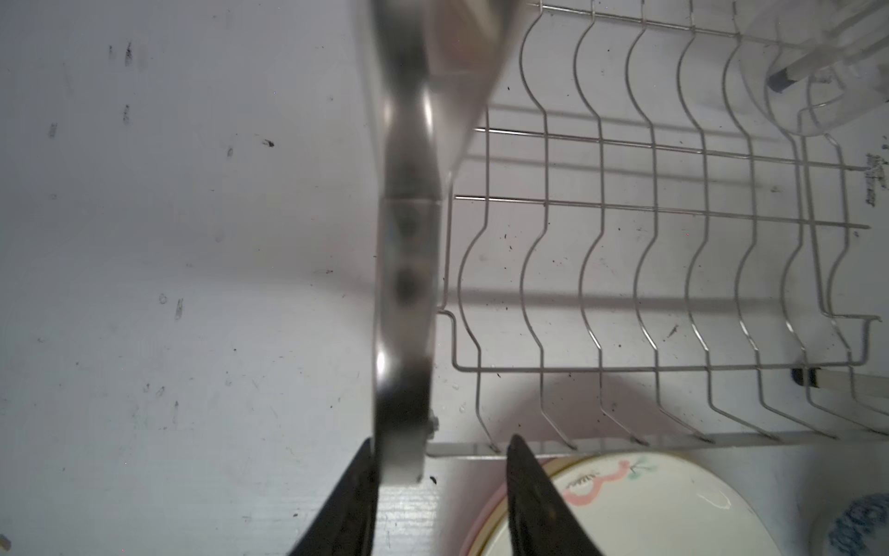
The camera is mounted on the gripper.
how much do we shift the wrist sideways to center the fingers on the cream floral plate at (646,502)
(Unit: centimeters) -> 11.9 centimeters right
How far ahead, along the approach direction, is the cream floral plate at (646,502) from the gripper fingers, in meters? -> 0.042 meters
